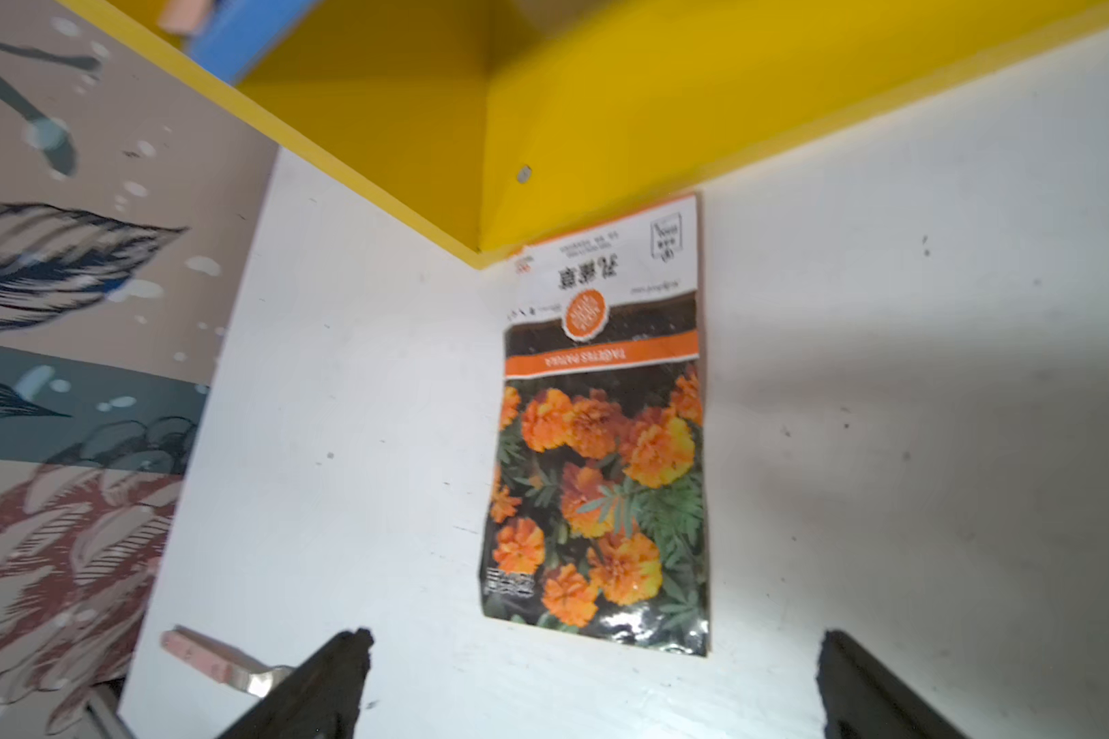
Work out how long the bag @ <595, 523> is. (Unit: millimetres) 171
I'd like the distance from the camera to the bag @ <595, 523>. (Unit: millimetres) 193
